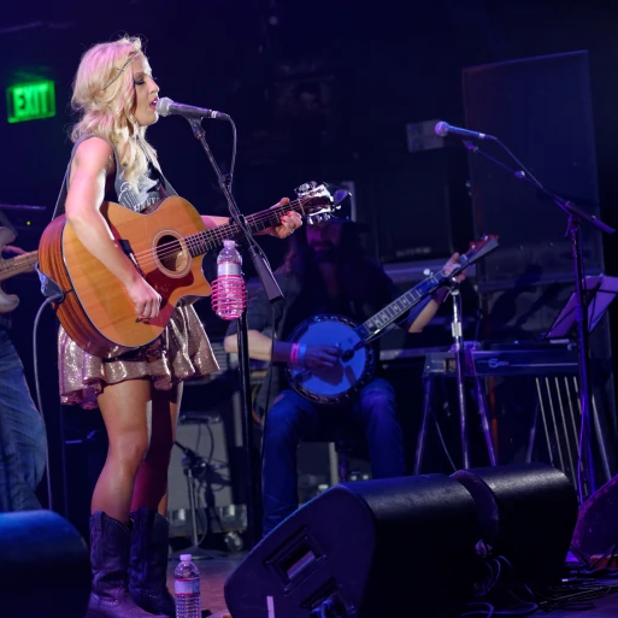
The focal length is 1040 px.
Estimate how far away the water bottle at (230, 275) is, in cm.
333.8
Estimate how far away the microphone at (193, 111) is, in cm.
346.9
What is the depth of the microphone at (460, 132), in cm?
519.9
